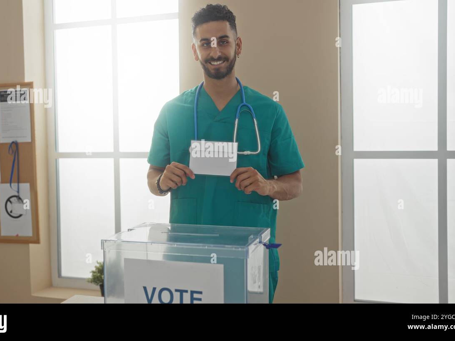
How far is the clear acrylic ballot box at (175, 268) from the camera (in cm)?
82.7
